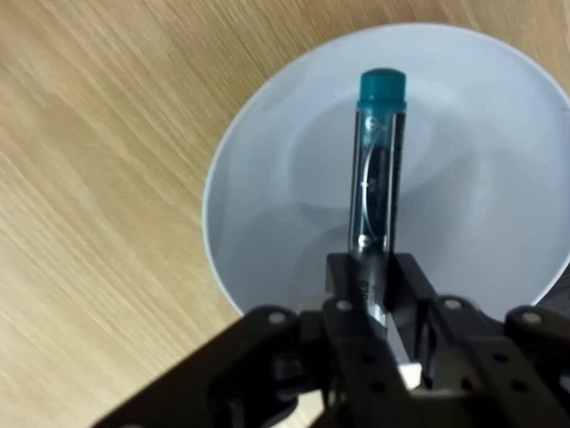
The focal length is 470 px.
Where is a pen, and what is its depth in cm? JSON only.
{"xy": [375, 175], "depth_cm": 15.0}
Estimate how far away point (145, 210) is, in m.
0.276
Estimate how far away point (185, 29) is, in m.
0.228
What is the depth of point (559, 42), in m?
0.238
